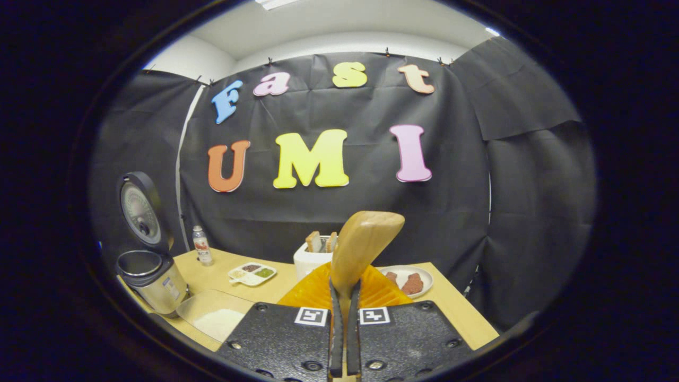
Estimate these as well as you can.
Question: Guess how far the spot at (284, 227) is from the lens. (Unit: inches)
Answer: 29.2

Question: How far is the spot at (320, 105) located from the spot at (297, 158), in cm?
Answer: 35.8

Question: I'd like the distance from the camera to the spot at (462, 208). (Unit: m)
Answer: 0.678

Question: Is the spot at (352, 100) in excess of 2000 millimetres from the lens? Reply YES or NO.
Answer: NO

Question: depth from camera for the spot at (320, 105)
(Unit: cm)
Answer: 79.6

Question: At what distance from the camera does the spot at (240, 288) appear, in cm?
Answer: 40.9

